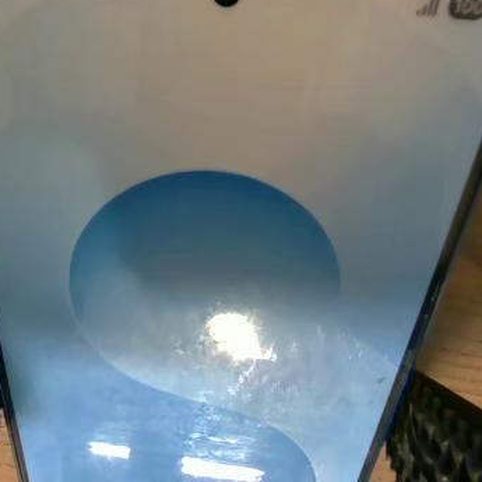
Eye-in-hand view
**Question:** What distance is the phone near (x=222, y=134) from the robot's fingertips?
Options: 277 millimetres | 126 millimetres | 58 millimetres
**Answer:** 58 millimetres

